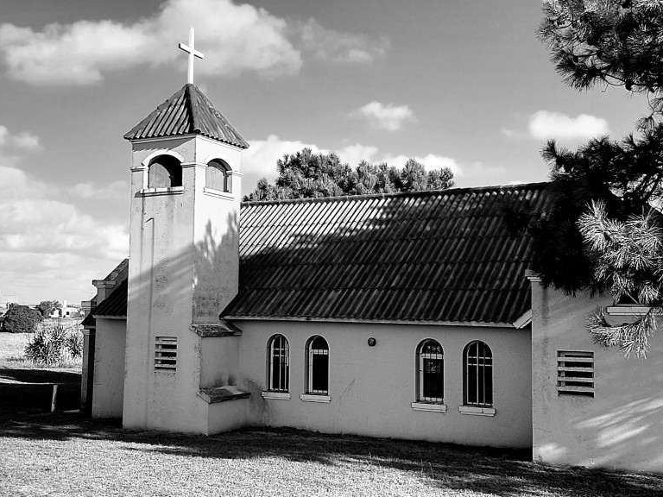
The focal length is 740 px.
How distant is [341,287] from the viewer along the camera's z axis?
16870 millimetres

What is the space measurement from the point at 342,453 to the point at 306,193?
84.3ft

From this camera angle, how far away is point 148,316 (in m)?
16.9

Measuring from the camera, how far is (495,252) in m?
16.4

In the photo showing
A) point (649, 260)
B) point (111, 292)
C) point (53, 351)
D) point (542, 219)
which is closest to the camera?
point (649, 260)

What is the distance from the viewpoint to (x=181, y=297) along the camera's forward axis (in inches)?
653

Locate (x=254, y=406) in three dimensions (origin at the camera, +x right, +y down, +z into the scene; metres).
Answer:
(-1.79, 3.67, 17.13)

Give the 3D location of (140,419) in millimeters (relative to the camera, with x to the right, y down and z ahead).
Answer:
(-4345, 3892, 16726)

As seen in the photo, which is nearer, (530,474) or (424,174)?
(530,474)

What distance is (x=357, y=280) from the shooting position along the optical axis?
1696 cm

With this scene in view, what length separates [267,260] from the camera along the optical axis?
1896 centimetres

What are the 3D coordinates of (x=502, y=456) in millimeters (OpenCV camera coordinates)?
(3120, 3801, 13589)

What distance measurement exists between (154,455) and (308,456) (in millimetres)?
2825

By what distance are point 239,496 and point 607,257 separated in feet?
19.2

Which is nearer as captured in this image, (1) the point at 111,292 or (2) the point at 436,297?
(2) the point at 436,297

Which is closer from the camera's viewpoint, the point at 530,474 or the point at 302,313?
the point at 530,474

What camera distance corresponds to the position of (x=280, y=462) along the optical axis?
12865mm

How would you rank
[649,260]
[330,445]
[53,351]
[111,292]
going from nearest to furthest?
[649,260], [330,445], [111,292], [53,351]

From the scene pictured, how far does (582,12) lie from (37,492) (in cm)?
1003

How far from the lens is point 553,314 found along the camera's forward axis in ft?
43.0

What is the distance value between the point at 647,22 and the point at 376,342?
871 centimetres

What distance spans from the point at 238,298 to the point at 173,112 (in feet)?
15.6

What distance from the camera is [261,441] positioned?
15117mm
